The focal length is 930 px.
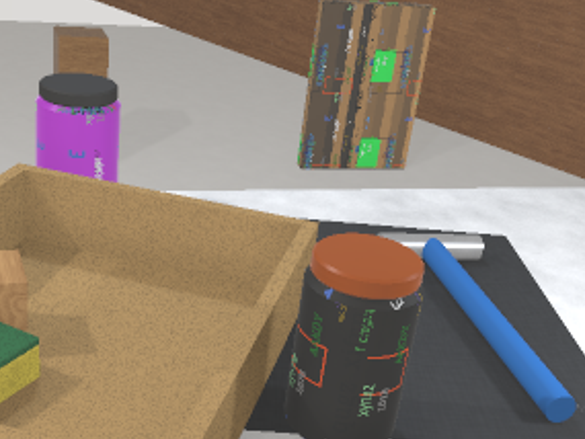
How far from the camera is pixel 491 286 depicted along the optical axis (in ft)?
3.113

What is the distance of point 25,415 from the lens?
2.108 feet

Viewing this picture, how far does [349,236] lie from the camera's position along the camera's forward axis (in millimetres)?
661

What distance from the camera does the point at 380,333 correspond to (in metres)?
0.614

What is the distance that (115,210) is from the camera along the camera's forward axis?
0.876 m

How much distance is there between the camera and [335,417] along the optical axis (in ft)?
2.097

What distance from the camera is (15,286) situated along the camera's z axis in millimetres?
700

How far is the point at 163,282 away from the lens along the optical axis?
86.0 centimetres
